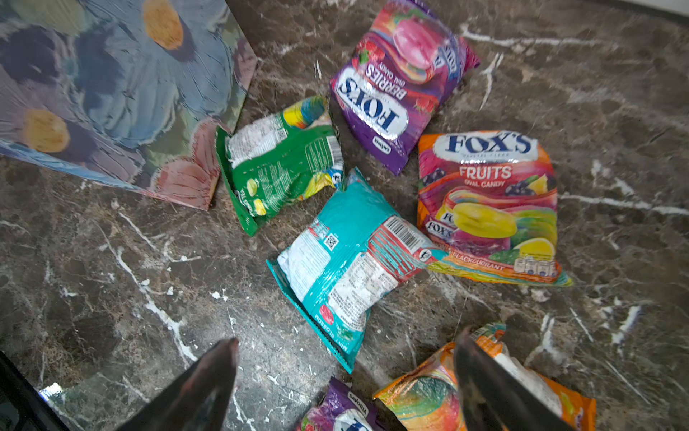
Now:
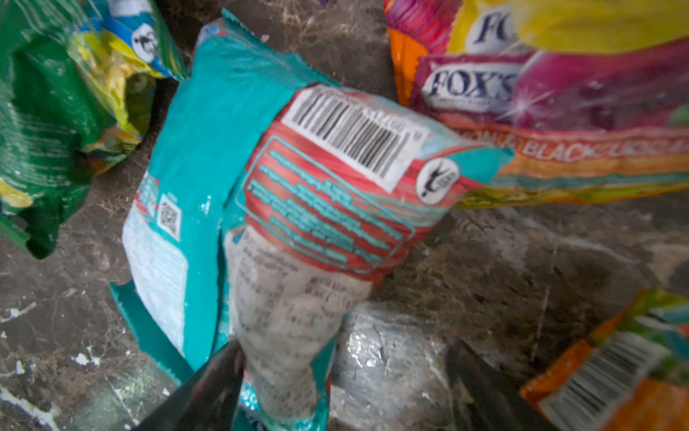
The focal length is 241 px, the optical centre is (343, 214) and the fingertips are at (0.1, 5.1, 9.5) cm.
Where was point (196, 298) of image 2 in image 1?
[326, 273]
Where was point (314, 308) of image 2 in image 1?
[379, 284]
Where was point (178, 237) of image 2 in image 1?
[332, 249]
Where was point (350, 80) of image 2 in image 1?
[399, 206]
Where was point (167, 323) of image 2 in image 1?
[302, 282]
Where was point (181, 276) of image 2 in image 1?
[324, 264]
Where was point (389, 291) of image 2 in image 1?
[395, 298]
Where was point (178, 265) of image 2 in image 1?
[325, 259]
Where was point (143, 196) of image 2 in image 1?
[316, 229]
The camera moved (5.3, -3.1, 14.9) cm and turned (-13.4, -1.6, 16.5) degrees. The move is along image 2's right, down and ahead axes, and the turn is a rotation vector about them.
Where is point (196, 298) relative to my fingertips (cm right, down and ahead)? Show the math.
In image 1: (326, 273)
Lens distortion: small
Without the rotation = (326, 273) rotated by (13.4, 1.6, -16.5) degrees = (342, 218)
Parallax in x = 342 - 196 = 146 px
Pixels from centre = 342 - 343 = -1 px
Depth = (focal length * move right - pixels from centre * move ahead) / parallax = (241 * 5.3 - (-1) * 14.9) / 146 = (1277.3 - (-14.9)) / 146 = 1292.2 / 146 = 8.9 cm
Right of the camera ≈ -5.4 cm
Down from the camera ≈ 2.9 cm
Offset = (right, down, depth) - fingertips = (-5.4, 2.9, 8.9) - (0.1, 5.1, 9.5) = (-5.5, -2.2, -0.6) cm
Between the fingers? no
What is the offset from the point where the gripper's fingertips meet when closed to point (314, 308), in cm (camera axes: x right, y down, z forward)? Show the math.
In image 1: (379, 284)
Lens distortion: small
Without the rotation = (379, 284) rotated by (13.4, 1.6, -16.5) degrees = (395, 213)
Parallax in y = 213 - 308 = -95 px
Pixels from centre = 213 - 214 = -1 px
Depth = (focal length * move down - pixels from centre * move ahead) / parallax = (241 * (-3.1) - (-1) * 14.9) / (-95) = (-747.1 - (-14.9)) / (-95) = -732.2 / (-95) = 7.7 cm
Right of the camera ≈ -0.9 cm
Down from the camera ≈ 2.8 cm
Offset = (right, down, depth) - fingertips = (-0.9, 2.8, 7.7) - (0.1, 5.1, 9.5) = (-1.0, -2.3, -1.8) cm
Between the fingers? no
